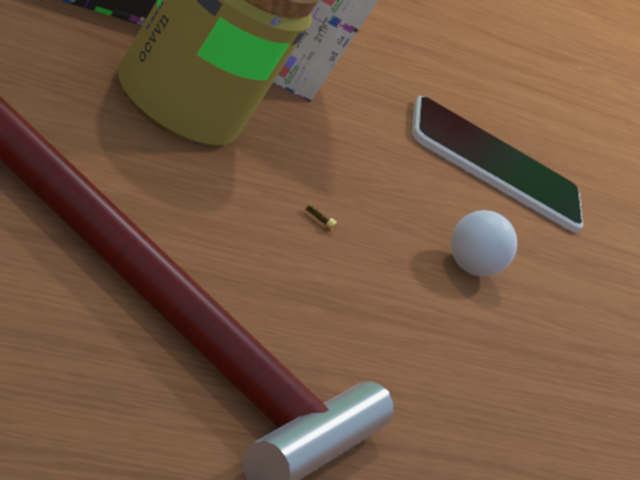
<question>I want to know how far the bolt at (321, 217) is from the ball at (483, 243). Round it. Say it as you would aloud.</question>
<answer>Eleven centimetres</answer>
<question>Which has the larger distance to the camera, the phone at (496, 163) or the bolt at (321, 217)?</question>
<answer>The phone</answer>
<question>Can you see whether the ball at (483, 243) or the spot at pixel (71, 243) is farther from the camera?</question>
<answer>The ball at (483, 243)</answer>
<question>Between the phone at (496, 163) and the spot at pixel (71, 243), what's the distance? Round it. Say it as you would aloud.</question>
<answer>Forty-five centimetres</answer>
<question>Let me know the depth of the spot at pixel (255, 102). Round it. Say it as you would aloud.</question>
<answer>One hundred ten centimetres</answer>
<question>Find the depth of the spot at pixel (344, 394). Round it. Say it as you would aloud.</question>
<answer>Ninety-three centimetres</answer>
